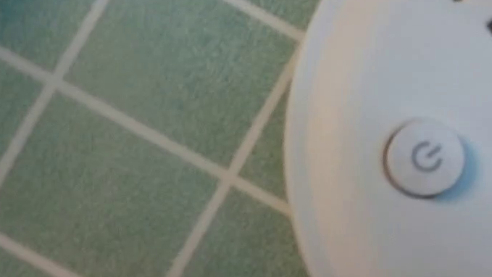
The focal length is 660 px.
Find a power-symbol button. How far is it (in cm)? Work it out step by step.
Location: (427, 157)
Edges: (396, 187), (453, 130)
Apparent size = sqrt((453 - 396)^2 + (187 - 130)^2) = 81 px
Actual size ≈ 1.4 cm
Depth = focal length * actual size / apparent size = 660 * 1.4 / 81 = 11.4 cm
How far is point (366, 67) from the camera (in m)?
0.122
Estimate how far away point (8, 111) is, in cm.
15.1
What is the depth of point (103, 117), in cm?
15.1
